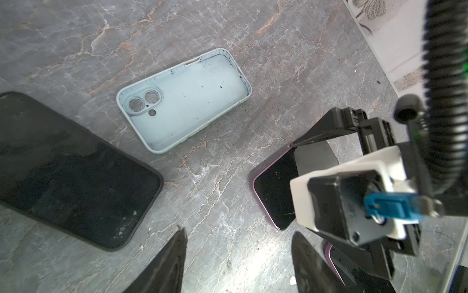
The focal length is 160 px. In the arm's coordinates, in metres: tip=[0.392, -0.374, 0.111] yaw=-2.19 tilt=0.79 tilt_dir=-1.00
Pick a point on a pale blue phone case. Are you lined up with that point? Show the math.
Pale blue phone case: at (184, 101)
Spot straight below the gripper: (207, 215)
Offset right in the image ≈ -0.033 m
Offset up in the image ≈ 0.124 m
Image right, in the arm's axes = (cos(yaw), sin(yaw)) = (cos(-2.19), sin(-2.19)) = (-0.580, -0.814)
Image up, in the arm's axes = (-sin(yaw), cos(yaw)) = (0.814, -0.580)
Move = offset right × image right + offset up × image up = -0.033 × (-0.580, -0.814) + 0.124 × (0.814, -0.580) = (0.120, -0.045) m
Target = tip + move = (0.392, -0.374) + (0.120, -0.045) = (0.512, -0.419) m
Distance to move = √(0.120² + (-0.045)²) = 0.128 m
Lined up (within 0.02 m)? 0.128 ≥ 0.02, so no
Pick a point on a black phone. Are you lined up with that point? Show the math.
Black phone: at (63, 165)
Spot straight below the gripper: (207, 215)
Offset right in the image ≈ -0.129 m
Offset up in the image ≈ 0.047 m
Image right, in the arm's axes = (cos(yaw), sin(yaw)) = (cos(-2.19), sin(-2.19)) = (-0.580, -0.814)
Image up, in the arm's axes = (-sin(yaw), cos(yaw)) = (0.814, -0.580)
Move = offset right × image right + offset up × image up = -0.129 × (-0.580, -0.814) + 0.047 × (0.814, -0.580) = (0.113, 0.078) m
Target = tip + move = (0.392, -0.374) + (0.113, 0.078) = (0.505, -0.296) m
Distance to move = √(0.113² + 0.078²) = 0.137 m
Lined up (within 0.02 m)? 0.137 ≥ 0.02, so no
